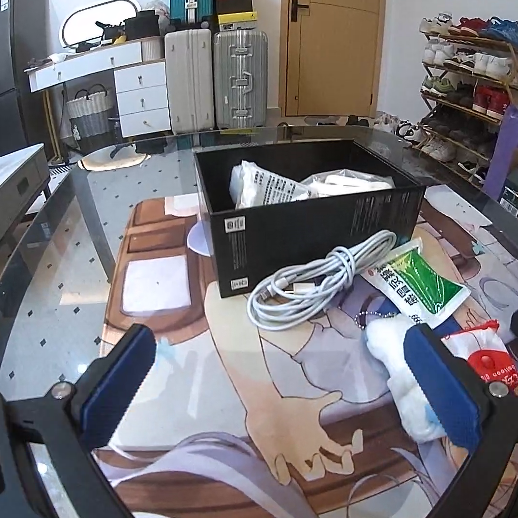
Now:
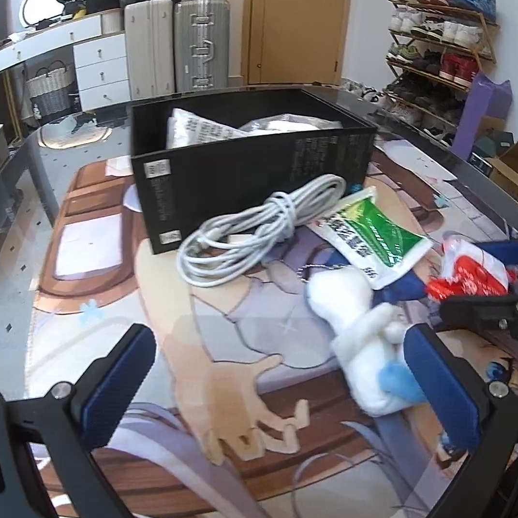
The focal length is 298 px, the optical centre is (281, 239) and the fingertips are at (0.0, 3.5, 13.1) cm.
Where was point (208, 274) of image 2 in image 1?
[276, 319]
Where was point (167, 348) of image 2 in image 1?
[238, 384]
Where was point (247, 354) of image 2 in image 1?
[312, 390]
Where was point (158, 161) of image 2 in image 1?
[236, 217]
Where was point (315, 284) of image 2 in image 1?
[373, 331]
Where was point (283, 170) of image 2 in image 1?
[343, 227]
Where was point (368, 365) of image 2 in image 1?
[417, 399]
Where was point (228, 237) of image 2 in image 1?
[292, 285]
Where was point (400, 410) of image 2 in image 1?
[440, 438]
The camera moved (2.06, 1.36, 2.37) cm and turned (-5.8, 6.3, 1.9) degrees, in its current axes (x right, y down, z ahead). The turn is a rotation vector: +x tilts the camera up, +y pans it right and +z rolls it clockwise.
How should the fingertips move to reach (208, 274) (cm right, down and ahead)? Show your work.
Match in image 1: (276, 319)
Lens distortion: small
With the camera's turn undone = (276, 319) rotated by (5.8, -6.3, -1.9) degrees = (246, 289)
Disparity in x = 246 − 208 = 38 px
Pixels from centre = 246 − 281 = -35 px
Depth = (focal length × move right − pixels from centre × move ahead) ÷ disparity = (298 × 2.06 − (-35) × 2.37) ÷ 38 = (613.88 − (-82.95)) ÷ 38 = 696.83 ÷ 38 = 18.3 cm
Right of the camera = (x − centre x) × depth ÷ focal length = (208 − 281) × 18.3 ÷ 298 = -4.5 cm
Down from the camera = (y − centre y) × depth ÷ focal length = (274 − 239) × 18.3 ÷ 298 = 2.1 cm
Offset = (right, down, depth) − fingertips = (-4.5, 2.1, 18.3) − (0.0, 3.5, 13.1) = (-4.5, -1.4, 5.2) cm
Between the fingers? no
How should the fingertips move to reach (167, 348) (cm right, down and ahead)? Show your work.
Match in image 1: (238, 384)
Lens distortion: too large to triangulate
Estimated depth ≈ 14.4 cm
Right of the camera ≈ -6.1 cm
Down from the camera ≈ 5.9 cm
Offset = (right, down, depth) − fingertips = (-6.1, 5.9, 14.4) − (0.0, 3.5, 13.1) = (-6.1, 2.4, 1.3) cm
Between the fingers? no
